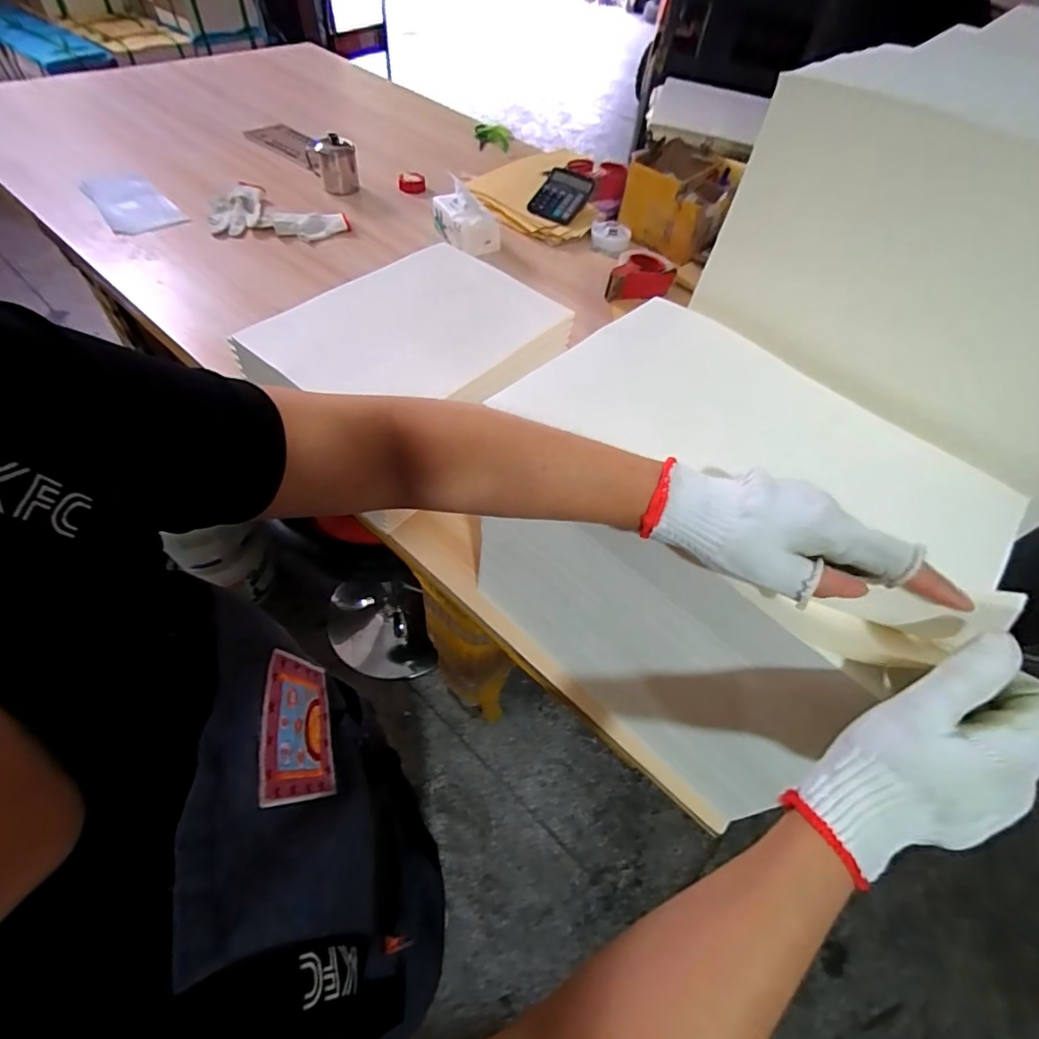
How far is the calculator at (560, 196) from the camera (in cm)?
125.5
